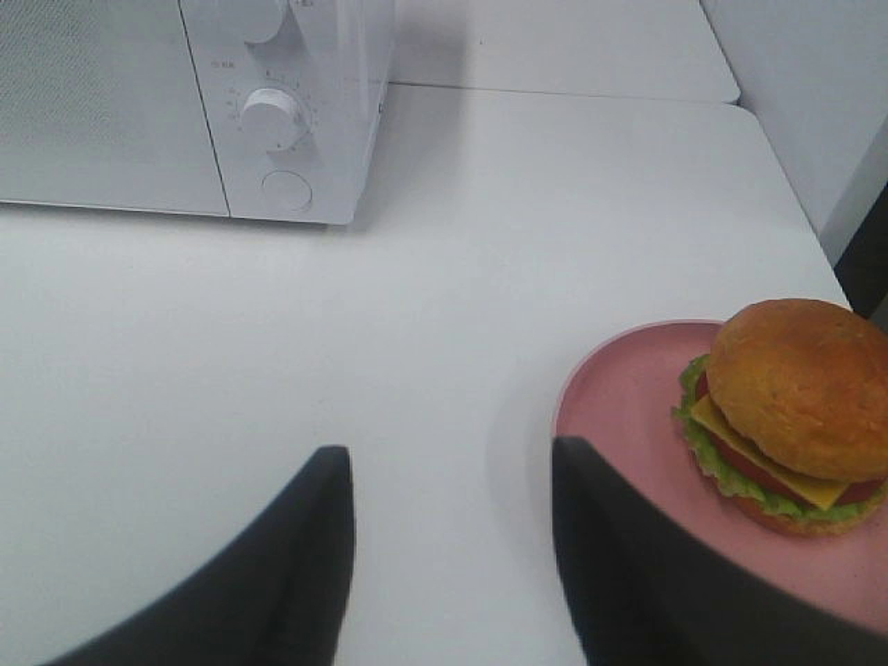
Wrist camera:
Question: Should a rope on the pink plate at 625,401 be pulled leftwards to centre it in the frame?
Answer: yes

Question: Suppose the planner flips the frame vertically. Which side, right or left, holds the burger at 805,396?
Answer: right

Question: Suppose a robot drags the pink plate at 625,401 a little to the left. Relative to the image, is that away from the centre or toward the centre?
Answer: toward the centre

